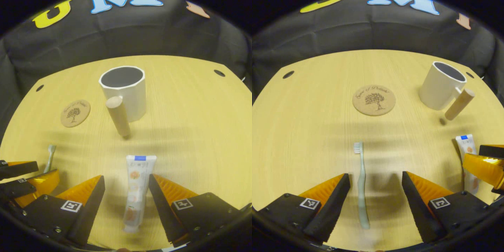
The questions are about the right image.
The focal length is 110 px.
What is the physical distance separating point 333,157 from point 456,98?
277 mm

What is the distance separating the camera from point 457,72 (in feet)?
0.62

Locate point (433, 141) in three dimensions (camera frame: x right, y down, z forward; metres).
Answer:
(0.117, 0.037, 0.216)

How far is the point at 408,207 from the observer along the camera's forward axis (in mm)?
148

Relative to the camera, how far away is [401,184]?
174 mm

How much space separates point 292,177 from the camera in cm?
16.5

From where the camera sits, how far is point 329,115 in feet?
0.80

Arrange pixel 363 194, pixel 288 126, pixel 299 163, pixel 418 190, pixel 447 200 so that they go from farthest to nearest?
pixel 288 126
pixel 299 163
pixel 363 194
pixel 418 190
pixel 447 200

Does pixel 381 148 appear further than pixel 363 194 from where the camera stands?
Yes

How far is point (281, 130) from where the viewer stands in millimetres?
216

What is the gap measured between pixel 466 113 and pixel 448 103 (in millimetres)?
101

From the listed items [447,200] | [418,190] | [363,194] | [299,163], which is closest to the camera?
[447,200]

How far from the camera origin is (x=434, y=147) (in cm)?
21.0

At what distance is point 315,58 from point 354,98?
46.8 cm

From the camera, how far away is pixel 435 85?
0.20m

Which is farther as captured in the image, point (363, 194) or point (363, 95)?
point (363, 95)

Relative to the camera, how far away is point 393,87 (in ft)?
0.96

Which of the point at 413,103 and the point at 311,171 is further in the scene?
the point at 413,103

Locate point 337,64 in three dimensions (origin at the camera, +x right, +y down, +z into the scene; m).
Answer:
(-0.160, -0.285, 0.367)

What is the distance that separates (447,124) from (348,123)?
0.763 ft

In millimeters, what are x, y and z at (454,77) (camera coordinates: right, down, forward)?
(185, -135, 199)

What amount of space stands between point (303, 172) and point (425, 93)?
343 mm

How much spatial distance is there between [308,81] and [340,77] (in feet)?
0.41
